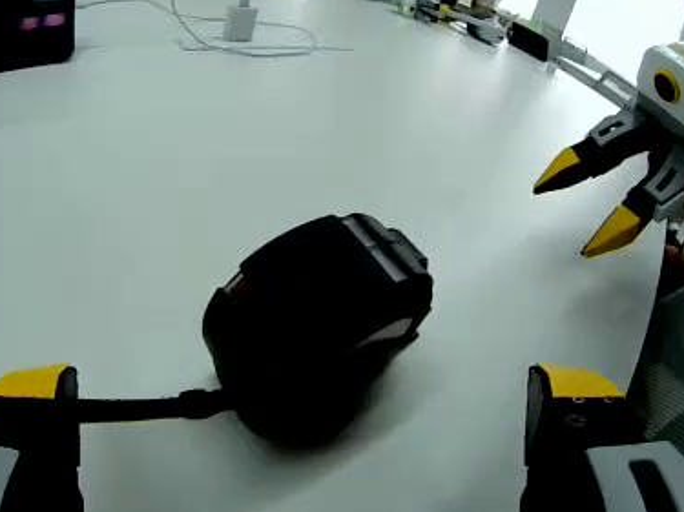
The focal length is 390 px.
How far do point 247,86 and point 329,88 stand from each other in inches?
4.31

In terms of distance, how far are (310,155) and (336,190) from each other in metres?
0.049

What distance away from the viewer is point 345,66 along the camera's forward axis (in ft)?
1.736

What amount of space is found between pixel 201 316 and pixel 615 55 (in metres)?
5.423

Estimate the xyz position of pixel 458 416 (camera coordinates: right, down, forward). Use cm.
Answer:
(6.3, 8.9, 19.1)

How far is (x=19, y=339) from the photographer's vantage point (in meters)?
0.140

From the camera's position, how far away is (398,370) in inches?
8.02

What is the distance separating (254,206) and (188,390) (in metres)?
0.143

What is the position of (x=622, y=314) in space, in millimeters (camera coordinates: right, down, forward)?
(261, 66, 288)

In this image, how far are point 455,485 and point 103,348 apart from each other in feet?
0.602

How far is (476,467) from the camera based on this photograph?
0.172m

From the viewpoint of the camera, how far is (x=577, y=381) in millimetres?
95

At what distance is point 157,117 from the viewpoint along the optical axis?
302 mm

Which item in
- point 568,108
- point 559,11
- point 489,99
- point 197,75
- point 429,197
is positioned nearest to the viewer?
point 429,197

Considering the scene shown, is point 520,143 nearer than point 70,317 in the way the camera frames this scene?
No

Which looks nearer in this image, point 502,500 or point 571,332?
point 502,500

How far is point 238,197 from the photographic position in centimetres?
26.1

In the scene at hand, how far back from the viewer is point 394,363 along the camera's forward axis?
20.6cm

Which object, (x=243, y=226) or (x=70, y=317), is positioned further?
(x=243, y=226)

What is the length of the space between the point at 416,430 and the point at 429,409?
15mm

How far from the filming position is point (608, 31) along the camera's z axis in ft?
11.218

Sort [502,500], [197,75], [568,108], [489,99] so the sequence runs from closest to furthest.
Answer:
[502,500]
[197,75]
[489,99]
[568,108]

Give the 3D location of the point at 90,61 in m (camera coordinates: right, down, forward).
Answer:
(-0.306, -0.226, 0.349)
